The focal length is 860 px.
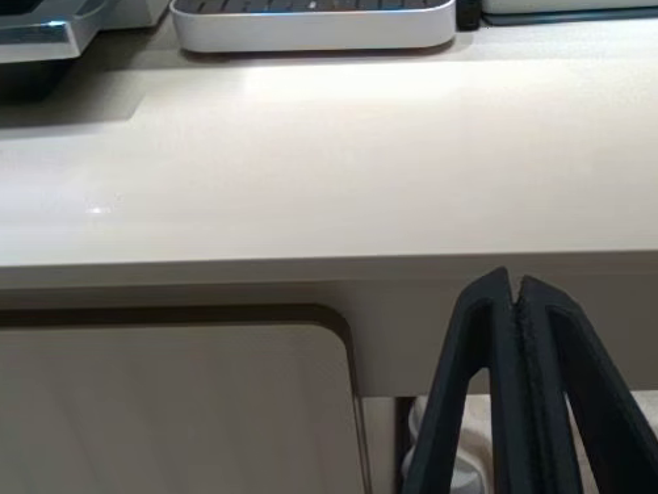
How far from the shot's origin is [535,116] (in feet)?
1.68

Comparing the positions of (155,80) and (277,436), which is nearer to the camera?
(277,436)

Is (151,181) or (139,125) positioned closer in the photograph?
(151,181)

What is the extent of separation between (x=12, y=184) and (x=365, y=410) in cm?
22.9

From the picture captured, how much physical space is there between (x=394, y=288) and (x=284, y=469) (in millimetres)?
147

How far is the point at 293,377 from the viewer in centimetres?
45.6

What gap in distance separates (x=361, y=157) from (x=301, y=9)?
15.1 cm

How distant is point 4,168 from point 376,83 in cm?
22.4

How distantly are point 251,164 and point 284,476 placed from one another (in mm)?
181

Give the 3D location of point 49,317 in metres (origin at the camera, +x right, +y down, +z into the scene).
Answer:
(-0.139, 0.037, 0.455)

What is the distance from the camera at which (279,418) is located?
476mm

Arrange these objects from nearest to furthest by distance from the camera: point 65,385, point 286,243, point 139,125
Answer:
point 286,243 → point 65,385 → point 139,125

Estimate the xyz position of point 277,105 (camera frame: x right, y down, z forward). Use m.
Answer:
(-0.029, -0.085, 0.551)

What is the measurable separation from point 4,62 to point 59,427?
0.21 m

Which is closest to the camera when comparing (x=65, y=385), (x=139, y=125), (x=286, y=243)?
(x=286, y=243)

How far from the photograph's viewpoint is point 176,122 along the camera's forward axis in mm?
542

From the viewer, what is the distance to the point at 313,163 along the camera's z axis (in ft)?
1.61

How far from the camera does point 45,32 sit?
0.52 metres

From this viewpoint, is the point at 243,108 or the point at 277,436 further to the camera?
the point at 243,108

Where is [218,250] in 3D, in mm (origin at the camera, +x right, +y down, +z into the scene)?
(-52, 3, 432)

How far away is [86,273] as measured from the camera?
1.430 ft

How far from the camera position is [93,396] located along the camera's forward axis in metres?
0.48

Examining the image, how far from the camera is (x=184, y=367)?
1.503ft
